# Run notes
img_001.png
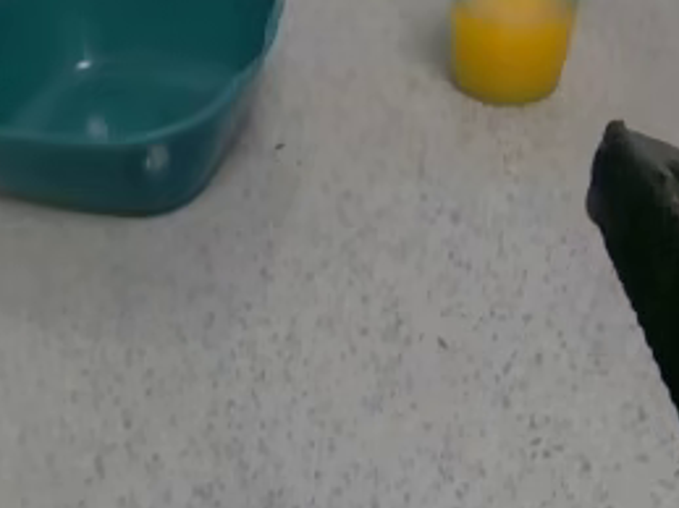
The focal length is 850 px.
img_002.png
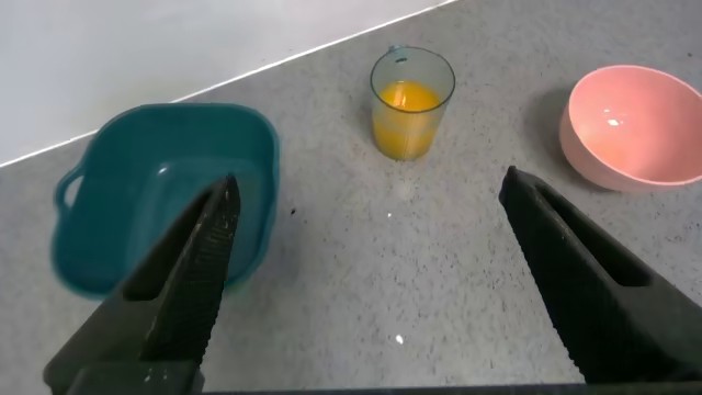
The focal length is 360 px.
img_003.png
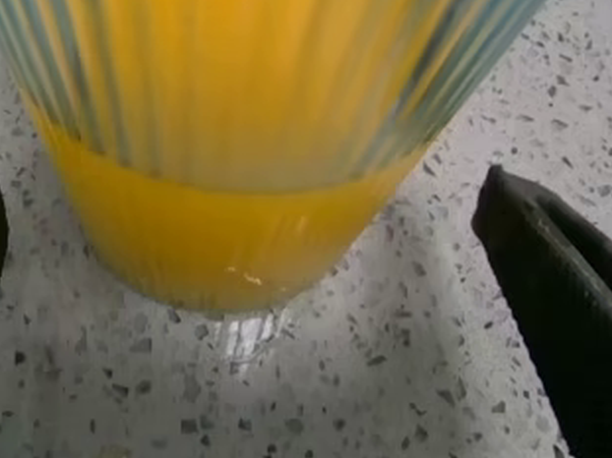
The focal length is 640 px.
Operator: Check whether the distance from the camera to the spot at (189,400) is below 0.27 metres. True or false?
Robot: true
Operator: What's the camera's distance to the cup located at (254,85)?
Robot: 0.063 metres
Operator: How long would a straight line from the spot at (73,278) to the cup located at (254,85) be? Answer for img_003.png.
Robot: 0.095 metres
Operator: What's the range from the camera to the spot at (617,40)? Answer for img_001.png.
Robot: 0.623 metres
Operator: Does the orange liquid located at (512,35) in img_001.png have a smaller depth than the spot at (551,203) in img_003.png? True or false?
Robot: false
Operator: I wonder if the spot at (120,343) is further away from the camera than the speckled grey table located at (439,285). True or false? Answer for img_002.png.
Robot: false
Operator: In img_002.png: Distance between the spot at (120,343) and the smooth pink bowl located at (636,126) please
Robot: 0.530 metres
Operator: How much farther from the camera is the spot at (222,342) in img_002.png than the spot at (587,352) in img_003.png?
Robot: 0.271 metres
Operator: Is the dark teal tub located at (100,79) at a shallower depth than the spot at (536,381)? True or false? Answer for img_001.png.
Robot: false
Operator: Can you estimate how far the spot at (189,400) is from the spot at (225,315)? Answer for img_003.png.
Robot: 0.020 metres
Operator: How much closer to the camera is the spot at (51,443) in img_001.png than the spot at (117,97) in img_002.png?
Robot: 0.070 metres
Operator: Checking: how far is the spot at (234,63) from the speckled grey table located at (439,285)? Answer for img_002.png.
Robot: 0.392 metres
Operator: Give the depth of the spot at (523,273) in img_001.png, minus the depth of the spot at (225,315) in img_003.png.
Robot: 0.320 metres
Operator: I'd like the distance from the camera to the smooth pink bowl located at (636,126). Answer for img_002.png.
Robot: 0.412 metres
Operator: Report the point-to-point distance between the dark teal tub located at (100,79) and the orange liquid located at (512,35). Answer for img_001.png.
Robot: 0.286 metres
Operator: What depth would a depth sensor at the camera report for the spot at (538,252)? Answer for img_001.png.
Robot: 0.475 metres
